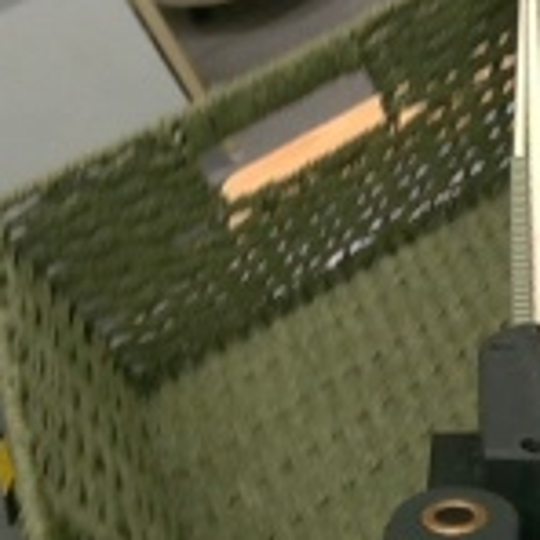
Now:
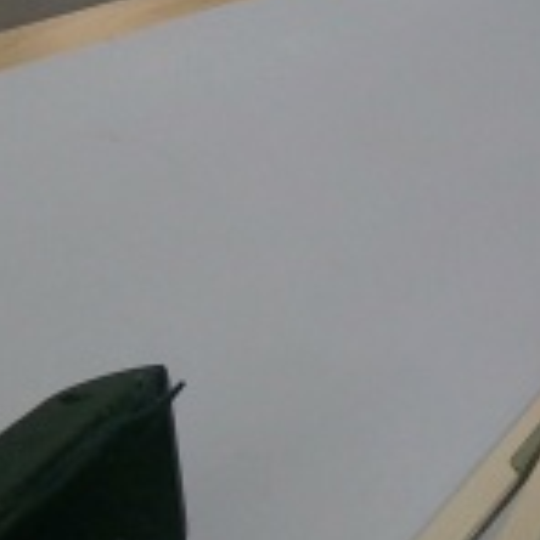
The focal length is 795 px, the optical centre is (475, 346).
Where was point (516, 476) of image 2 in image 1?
out of view
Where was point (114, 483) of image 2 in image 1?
on the gripper
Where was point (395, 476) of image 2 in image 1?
out of view
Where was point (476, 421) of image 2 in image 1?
out of view
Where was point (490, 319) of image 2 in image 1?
out of view
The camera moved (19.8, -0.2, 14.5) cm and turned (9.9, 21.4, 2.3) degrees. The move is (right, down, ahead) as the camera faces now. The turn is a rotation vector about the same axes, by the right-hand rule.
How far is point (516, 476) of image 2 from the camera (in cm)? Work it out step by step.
Same point in image 1: out of view, so can't triangulate
Depth ≈ 23.7 cm
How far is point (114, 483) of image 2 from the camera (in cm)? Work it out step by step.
Same point in image 1: it moves with the camera, so can't triangulate
Depth ≈ 7.7 cm
